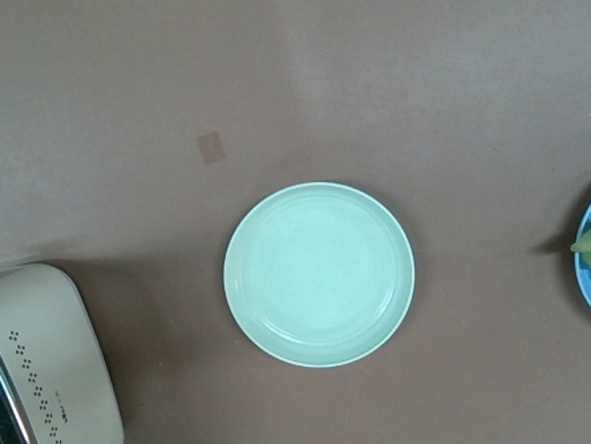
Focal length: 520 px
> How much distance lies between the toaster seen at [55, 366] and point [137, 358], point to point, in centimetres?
12.4 centimetres
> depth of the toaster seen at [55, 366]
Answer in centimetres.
46.1 centimetres
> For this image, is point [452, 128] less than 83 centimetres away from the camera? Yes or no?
yes
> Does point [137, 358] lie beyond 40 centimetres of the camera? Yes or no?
yes
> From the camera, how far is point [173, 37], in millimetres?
529 millimetres
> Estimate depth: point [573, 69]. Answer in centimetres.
52.7 centimetres
